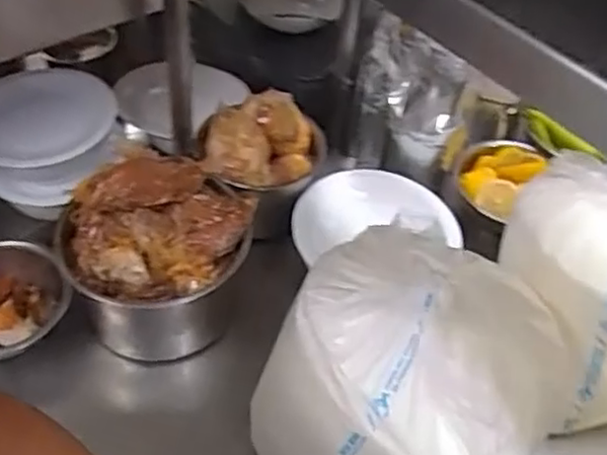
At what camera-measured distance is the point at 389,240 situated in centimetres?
60.8

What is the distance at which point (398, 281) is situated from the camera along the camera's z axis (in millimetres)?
548

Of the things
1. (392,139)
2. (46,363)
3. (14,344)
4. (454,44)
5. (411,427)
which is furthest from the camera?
(392,139)

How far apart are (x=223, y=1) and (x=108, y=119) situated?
0.355 m

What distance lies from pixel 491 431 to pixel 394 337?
9.4 centimetres

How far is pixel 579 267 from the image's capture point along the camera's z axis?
630mm

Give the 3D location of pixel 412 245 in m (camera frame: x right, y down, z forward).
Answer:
(0.094, 0.015, 0.602)

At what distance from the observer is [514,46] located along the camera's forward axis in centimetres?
34.1

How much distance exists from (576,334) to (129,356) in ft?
1.472

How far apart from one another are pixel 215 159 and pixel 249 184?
0.049 meters

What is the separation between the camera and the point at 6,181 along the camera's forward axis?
2.703 ft

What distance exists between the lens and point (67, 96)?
87.4 cm

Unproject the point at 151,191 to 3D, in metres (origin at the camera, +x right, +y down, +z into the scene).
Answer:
(-0.154, -0.036, 0.683)

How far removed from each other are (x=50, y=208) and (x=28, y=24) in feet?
0.864

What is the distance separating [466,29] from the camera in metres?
0.361

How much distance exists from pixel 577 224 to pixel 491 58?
0.352 meters

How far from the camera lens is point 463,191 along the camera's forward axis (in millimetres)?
888

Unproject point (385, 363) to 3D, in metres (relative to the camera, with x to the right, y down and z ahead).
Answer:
(0.060, 0.101, 0.512)

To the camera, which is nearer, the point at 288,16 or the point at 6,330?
the point at 6,330

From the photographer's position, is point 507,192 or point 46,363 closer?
point 46,363

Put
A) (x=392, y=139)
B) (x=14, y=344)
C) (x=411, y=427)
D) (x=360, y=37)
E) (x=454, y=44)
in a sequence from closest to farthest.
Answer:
(x=454, y=44)
(x=411, y=427)
(x=14, y=344)
(x=392, y=139)
(x=360, y=37)

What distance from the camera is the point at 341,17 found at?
1.007m

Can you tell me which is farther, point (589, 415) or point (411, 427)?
point (589, 415)
